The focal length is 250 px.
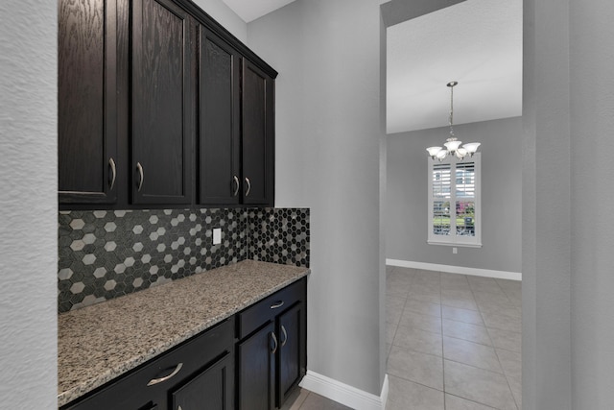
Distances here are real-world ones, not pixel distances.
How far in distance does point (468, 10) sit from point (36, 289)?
9.60 ft

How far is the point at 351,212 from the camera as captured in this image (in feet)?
5.85

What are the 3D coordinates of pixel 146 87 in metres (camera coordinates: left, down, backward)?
(0.75, -0.55, -1.18)

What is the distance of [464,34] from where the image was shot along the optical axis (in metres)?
2.31

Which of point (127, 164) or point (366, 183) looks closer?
point (127, 164)

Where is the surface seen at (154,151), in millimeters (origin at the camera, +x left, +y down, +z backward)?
(736, -260, -1223)

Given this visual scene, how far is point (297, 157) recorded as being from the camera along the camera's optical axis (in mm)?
1980

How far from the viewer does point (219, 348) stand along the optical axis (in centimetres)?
118

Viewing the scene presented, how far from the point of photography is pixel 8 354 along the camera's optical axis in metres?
0.32

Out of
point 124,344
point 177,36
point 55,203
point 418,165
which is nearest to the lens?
point 55,203

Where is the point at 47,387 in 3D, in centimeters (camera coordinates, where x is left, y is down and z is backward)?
(38, 27, -37)

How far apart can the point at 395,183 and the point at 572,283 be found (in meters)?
5.01

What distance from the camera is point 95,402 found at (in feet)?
2.51

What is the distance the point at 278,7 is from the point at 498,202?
4868mm

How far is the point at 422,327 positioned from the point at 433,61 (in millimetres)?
2957

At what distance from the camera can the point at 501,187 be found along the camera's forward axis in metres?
4.66

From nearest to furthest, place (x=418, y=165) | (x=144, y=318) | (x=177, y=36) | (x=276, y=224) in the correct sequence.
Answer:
(x=144, y=318)
(x=177, y=36)
(x=276, y=224)
(x=418, y=165)

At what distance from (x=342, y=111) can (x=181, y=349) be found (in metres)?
1.65

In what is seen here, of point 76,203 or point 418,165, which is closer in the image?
point 76,203

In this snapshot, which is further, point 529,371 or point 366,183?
point 366,183

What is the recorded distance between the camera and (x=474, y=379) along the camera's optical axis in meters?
2.04

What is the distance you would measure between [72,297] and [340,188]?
157cm

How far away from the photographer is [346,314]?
180cm
